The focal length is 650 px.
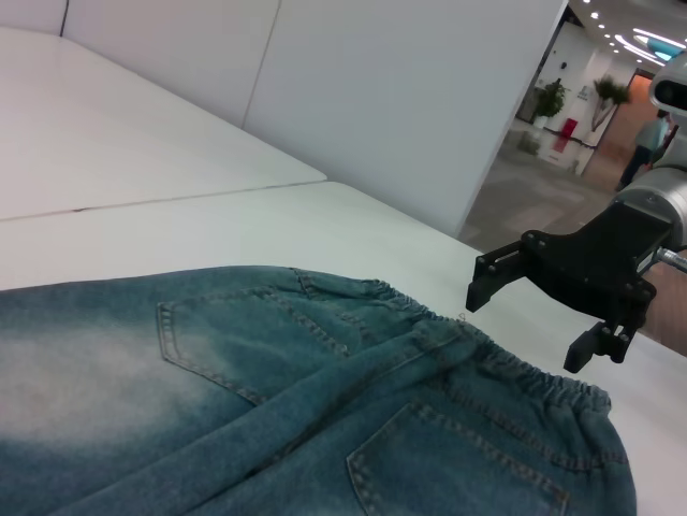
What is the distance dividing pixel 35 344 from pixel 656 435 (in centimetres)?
48.0

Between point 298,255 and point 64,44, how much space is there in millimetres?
679

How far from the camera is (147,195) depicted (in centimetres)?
61.8

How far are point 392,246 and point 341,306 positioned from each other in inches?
8.96

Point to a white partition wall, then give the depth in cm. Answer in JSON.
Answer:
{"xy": [408, 97], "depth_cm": 88.3}

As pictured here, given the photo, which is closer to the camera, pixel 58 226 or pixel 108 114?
pixel 58 226

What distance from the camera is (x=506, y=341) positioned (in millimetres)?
611

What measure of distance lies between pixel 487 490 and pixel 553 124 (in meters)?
4.432

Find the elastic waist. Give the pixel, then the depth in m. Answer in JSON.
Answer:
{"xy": [515, 382], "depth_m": 0.493}

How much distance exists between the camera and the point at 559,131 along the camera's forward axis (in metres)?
4.474

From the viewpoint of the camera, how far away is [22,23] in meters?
1.015

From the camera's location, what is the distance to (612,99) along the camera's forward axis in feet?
14.407

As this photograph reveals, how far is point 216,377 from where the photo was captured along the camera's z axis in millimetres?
388

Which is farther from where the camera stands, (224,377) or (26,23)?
(26,23)

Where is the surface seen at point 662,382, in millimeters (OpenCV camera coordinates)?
(329, 123, 666)

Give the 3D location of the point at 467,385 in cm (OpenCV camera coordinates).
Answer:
(9.5, 9.0, 47.5)

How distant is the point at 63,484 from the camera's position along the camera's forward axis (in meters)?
0.282

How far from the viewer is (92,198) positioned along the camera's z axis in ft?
1.857

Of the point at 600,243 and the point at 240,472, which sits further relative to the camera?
the point at 600,243
